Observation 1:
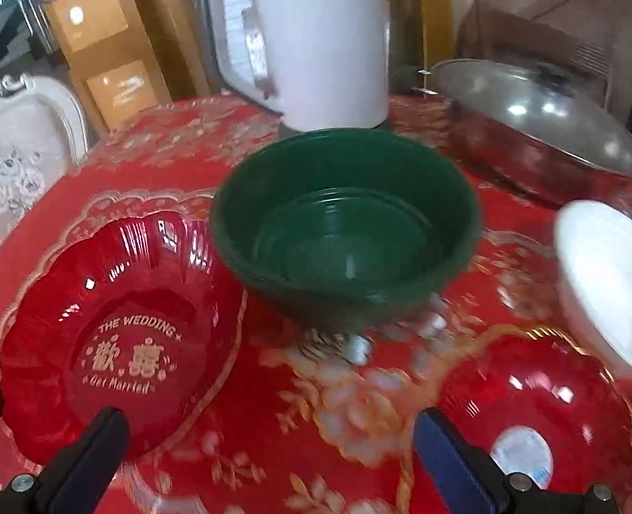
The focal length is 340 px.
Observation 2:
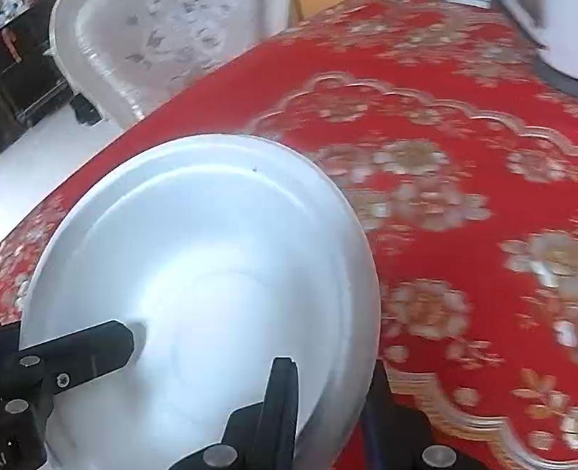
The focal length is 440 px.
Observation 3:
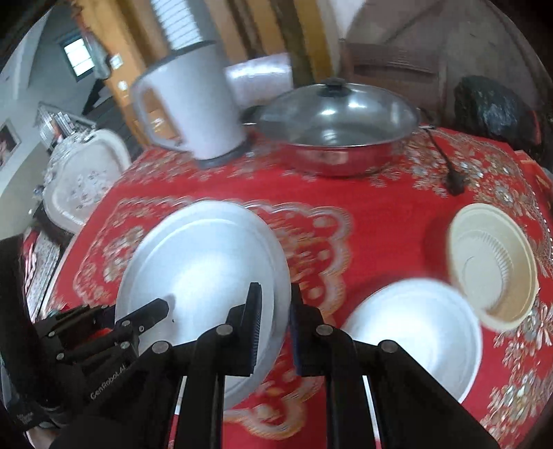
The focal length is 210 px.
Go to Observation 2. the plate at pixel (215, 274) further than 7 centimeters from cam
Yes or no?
Yes
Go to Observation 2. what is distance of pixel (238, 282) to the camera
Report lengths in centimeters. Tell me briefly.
17.0 centimeters from the camera.
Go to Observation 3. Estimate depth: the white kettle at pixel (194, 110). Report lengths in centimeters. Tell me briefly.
Depth: 30.8 centimeters.
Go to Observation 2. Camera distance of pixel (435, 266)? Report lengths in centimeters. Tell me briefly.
Close to 28.0 centimeters.
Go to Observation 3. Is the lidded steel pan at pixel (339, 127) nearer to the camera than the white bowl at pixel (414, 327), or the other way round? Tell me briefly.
It's the white bowl.
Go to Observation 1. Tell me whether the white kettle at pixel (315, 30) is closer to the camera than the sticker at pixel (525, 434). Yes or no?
No
